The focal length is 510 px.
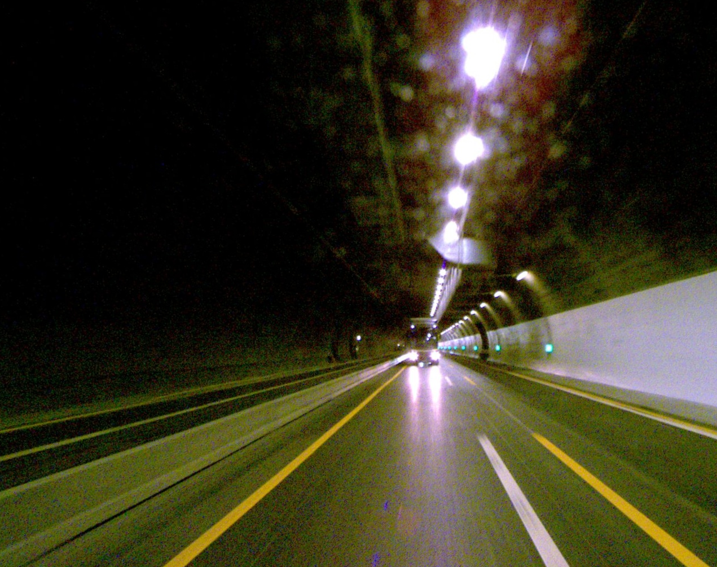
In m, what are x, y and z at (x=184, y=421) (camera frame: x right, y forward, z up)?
(-4.15, 12.90, -3.39)

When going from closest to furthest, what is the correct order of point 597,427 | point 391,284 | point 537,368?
1. point 597,427
2. point 537,368
3. point 391,284

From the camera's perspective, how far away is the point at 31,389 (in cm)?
1426

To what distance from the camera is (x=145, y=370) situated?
19513 millimetres

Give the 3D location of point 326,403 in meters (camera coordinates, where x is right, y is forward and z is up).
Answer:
(-0.82, 14.45, -3.40)

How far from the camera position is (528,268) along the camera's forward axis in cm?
2403

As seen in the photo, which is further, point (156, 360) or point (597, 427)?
point (156, 360)

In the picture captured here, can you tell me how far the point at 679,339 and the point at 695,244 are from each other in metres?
2.95

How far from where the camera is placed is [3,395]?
44.0 ft

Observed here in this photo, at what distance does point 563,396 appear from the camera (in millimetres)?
14022

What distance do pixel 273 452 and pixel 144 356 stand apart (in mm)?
12926

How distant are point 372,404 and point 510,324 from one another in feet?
86.3

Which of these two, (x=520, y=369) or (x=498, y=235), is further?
(x=520, y=369)

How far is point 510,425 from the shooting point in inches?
383

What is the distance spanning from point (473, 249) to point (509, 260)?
3.99m

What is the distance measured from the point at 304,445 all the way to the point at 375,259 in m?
29.8

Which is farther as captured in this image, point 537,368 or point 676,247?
point 537,368

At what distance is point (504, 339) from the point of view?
143 ft

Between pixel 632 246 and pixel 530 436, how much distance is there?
25.3 ft

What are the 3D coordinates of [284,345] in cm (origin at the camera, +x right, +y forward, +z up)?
(-503, 3715, -451)

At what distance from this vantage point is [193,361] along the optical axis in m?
23.4

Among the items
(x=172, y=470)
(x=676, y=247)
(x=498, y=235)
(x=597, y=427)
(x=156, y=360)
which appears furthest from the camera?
(x=498, y=235)

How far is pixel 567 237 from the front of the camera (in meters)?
17.1
